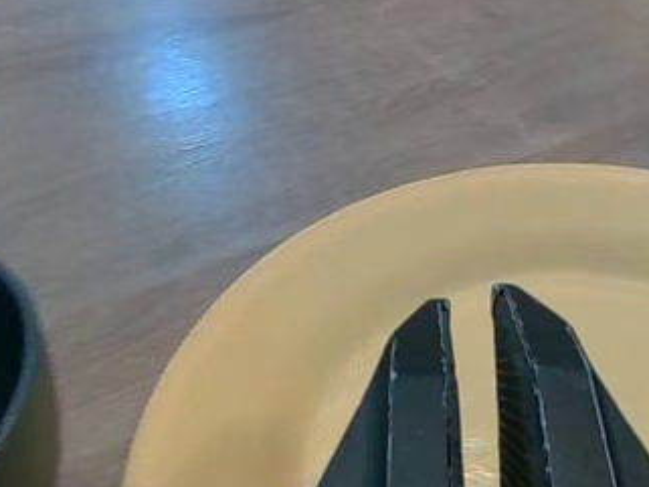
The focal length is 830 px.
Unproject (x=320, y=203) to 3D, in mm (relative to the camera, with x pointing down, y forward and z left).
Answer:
(-14, 278, 1)

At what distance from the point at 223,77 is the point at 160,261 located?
0.386 feet

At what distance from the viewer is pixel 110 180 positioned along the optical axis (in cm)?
30.1

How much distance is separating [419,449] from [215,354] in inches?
5.26

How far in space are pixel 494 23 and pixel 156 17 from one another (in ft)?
0.536

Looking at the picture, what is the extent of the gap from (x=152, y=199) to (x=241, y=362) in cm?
10.3

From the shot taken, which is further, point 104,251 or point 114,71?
point 114,71

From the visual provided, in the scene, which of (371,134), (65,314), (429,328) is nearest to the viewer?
(429,328)

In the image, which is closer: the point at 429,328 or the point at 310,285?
the point at 429,328

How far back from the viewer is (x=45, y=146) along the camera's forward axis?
32.2 centimetres

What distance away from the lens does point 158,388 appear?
0.648ft

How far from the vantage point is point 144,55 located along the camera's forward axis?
14.74 inches

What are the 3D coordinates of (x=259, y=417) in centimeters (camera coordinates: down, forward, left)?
(4.0, 19.5, 1.5)

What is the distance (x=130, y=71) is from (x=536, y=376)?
312 millimetres

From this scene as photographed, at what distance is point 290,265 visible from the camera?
22.6 centimetres

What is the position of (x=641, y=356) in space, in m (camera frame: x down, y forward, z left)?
(0.030, 0.208, -0.083)

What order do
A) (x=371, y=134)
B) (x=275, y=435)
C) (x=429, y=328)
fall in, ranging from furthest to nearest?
(x=371, y=134) > (x=275, y=435) > (x=429, y=328)

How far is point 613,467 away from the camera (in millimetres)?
74

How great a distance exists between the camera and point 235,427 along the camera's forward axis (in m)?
0.192

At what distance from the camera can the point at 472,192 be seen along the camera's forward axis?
244 millimetres

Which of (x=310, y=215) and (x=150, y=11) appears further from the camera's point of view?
(x=150, y=11)

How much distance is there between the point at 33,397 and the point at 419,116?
0.202 metres

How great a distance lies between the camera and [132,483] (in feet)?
0.592
